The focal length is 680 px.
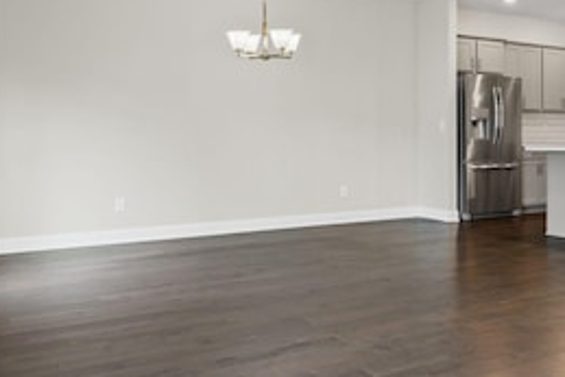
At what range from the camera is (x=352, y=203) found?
7.96m

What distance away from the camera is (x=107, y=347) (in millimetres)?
3541

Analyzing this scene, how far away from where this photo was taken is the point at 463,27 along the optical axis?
27.5 feet

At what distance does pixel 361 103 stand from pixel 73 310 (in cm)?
453

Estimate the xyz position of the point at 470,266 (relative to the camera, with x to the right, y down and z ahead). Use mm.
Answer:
(1455, 605, 5100)

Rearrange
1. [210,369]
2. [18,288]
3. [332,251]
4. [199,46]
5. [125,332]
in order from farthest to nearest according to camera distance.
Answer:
[199,46]
[332,251]
[18,288]
[125,332]
[210,369]

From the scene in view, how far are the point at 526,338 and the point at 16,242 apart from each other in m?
4.78

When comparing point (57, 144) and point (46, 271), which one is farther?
point (57, 144)

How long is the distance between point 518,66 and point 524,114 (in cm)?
68

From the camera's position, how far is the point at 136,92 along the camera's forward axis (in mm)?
6830

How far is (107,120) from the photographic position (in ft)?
22.2

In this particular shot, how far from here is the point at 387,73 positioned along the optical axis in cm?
805

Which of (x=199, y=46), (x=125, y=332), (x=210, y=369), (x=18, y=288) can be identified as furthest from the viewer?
(x=199, y=46)

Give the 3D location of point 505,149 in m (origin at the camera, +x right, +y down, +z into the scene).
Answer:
(2.75, -0.48, 8.00)

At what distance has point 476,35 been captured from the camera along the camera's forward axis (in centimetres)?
836

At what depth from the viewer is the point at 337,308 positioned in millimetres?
4062

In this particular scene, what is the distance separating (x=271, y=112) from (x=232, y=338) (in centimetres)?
419

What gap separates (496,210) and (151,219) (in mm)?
3966

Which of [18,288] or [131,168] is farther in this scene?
[131,168]

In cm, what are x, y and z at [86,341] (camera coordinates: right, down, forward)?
(-94, 74, 367)

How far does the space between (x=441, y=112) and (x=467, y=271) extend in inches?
125

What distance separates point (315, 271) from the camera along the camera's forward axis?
204 inches
